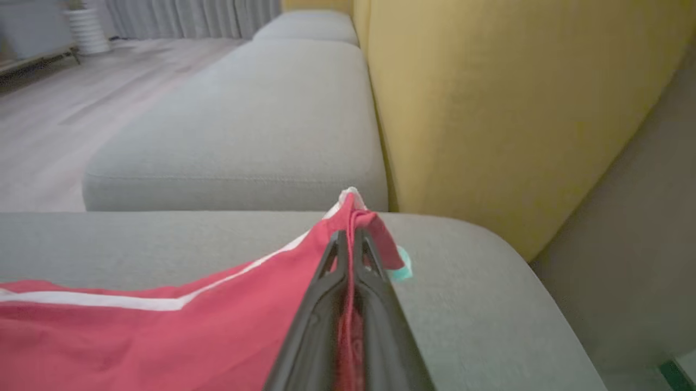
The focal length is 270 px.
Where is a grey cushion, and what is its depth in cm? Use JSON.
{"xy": [257, 140], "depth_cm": 48.9}
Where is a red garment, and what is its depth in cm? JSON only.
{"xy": [145, 333], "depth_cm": 17.0}
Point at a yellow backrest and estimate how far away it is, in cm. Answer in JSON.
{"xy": [518, 83], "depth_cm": 31.1}
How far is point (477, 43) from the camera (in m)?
0.30
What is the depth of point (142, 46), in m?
2.60
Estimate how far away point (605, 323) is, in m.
0.44
